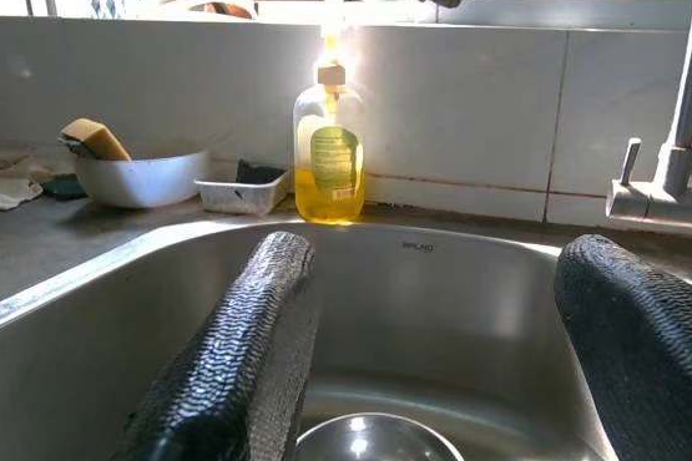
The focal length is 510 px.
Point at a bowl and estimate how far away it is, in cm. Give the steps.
Location: (141, 182)
Edge pixels: (81, 184), (195, 178)
Size in the image = √((195 - 81)² + (184 - 178)²) = 114 px
Physical size ≈ 11.1 cm
Depth = focal length · physical size / size in the image = 510 · 11.1 / 114 = 49.7 cm
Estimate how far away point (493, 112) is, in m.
0.497
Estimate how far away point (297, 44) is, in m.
0.528
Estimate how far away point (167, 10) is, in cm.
77.5
